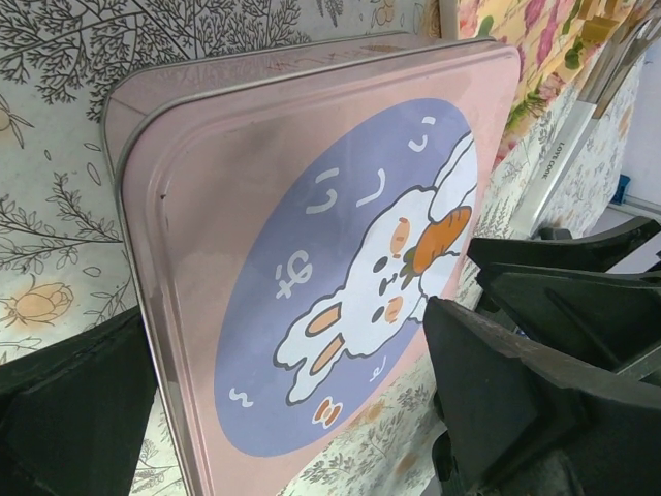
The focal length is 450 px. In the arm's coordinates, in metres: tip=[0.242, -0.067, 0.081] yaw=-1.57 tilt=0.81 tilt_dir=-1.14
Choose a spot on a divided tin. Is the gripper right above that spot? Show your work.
Divided tin: pixel (300, 155)
Spot straight below the gripper: (295, 305)
Error right in the picture ≈ -0.001 m
Error up in the picture ≈ 0.054 m
Picture right, in the arm's axes = (cos(yaw), sin(yaw)) = (cos(-1.57), sin(-1.57)) = (0.001, -1.000)
Picture up, in the arm's axes = (-sin(yaw), cos(yaw)) = (1.000, 0.001)
Move = error right × picture right + error up × picture up = -0.001 × (0.001, -1.000) + 0.054 × (1.000, 0.001) = (0.054, 0.001) m
New position = tip + move = (0.242, -0.067) + (0.054, 0.001) = (0.296, -0.066) m
Length of the move = √(0.054² + 0.001²) = 0.054 m
Lined up (within 0.02 m)? 0.054 ≥ 0.02, so no
